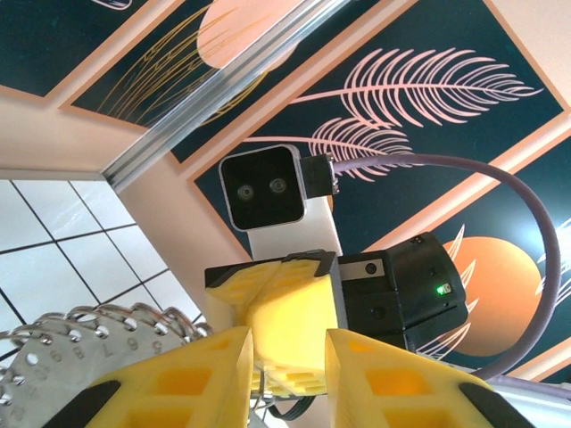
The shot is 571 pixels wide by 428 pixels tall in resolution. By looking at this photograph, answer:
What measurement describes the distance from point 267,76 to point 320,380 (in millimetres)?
628

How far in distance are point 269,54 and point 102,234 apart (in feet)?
1.390

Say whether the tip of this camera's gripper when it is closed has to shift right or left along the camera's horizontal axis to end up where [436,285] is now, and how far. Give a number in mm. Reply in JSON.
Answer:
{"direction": "right", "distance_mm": 101}

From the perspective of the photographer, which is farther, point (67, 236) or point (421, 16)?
point (421, 16)

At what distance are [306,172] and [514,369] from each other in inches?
27.87

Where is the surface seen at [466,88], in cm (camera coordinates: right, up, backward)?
(32.5, 22.7, -62.4)

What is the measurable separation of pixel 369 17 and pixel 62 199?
0.596 meters

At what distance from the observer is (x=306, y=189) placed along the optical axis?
198 millimetres

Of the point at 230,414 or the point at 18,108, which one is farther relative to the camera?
the point at 18,108

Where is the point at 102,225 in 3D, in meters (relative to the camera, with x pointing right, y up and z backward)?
(-0.284, -0.014, -0.549)

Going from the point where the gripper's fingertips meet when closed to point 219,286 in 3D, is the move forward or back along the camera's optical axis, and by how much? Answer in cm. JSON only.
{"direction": "forward", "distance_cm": 4.8}

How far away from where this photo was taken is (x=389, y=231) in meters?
0.668

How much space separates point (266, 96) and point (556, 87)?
50.9cm

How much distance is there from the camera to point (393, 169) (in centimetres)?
65.6

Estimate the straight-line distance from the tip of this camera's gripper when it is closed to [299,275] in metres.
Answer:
0.043

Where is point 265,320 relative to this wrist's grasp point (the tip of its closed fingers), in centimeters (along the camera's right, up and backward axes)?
(-0.7, 0.2, -1.6)

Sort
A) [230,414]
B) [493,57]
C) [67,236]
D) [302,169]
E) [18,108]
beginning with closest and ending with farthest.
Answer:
[230,414] < [302,169] < [18,108] < [67,236] < [493,57]

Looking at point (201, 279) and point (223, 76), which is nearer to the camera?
point (223, 76)

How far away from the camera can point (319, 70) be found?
654 mm

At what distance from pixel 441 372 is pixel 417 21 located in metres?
0.703

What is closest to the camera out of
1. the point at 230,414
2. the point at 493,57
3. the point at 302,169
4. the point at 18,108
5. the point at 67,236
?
the point at 230,414

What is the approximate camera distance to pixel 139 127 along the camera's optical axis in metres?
0.633

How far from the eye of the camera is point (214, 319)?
0.127m

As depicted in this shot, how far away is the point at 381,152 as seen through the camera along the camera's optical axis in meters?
0.655

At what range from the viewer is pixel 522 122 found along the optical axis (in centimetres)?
61.8

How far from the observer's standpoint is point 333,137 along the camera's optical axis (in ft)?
2.178

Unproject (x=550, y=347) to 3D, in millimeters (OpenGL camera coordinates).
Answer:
(498, -245, -651)
